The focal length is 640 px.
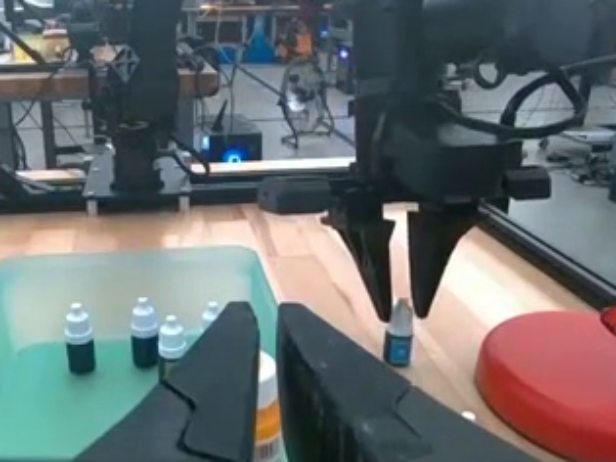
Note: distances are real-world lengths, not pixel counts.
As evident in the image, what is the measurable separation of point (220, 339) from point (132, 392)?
33.7cm

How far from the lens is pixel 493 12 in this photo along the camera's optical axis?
351mm

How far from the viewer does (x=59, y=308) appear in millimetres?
439

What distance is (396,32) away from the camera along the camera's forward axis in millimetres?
391

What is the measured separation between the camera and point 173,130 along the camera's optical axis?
710 millimetres

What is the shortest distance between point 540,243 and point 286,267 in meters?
0.25

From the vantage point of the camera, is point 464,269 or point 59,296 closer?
point 59,296

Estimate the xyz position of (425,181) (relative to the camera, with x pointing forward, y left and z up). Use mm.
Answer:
(371, -64, 28)

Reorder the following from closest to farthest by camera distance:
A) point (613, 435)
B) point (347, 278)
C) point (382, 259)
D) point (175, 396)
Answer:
1. point (175, 396)
2. point (613, 435)
3. point (382, 259)
4. point (347, 278)

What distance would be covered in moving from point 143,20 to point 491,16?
0.39m

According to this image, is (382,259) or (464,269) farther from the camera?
(464,269)

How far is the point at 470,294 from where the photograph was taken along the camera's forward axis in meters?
0.57

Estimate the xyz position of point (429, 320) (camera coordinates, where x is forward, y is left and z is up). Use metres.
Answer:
(0.520, -0.093, -0.071)

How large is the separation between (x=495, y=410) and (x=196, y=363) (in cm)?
36.6

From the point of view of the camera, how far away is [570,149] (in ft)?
15.02

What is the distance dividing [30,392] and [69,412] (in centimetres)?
3.7

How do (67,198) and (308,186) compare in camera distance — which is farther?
(67,198)

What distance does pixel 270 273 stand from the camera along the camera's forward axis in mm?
589

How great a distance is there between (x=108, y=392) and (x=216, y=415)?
1.180 ft

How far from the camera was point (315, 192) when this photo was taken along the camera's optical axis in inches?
15.36

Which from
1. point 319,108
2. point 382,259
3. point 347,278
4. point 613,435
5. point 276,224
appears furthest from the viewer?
point 319,108

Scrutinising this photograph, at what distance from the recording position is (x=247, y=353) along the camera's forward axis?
0.280 ft

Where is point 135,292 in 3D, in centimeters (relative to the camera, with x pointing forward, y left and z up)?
(45.0, 12.6, -4.5)
